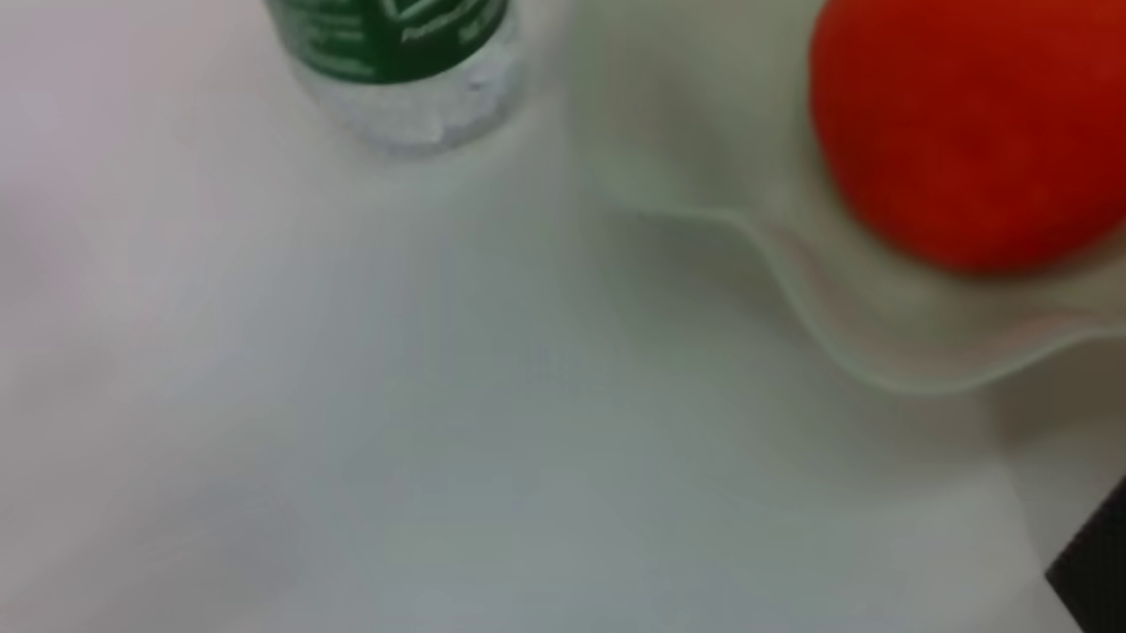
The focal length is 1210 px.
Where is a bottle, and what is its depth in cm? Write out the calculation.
Location: (406, 48)
Opposite edges: (292, 57), (520, 57)
Size in pixels = 520 - 292 = 228 px
Physical size ≈ 5.6 cm
Distance = focal length * physical size / size in pixels = 1210 * 5.6 / 228 = 29.7 cm
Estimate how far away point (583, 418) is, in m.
0.283
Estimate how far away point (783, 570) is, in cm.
26.6
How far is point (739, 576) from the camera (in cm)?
26.6
